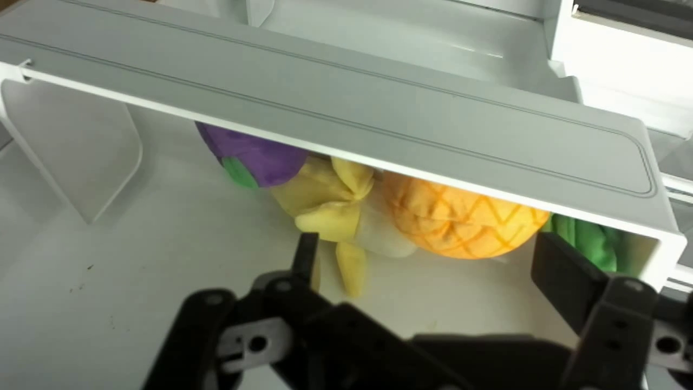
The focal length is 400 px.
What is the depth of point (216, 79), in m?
0.217
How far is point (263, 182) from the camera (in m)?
0.262
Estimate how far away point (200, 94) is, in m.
0.208
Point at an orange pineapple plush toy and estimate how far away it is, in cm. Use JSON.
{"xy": [465, 225], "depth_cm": 22.1}
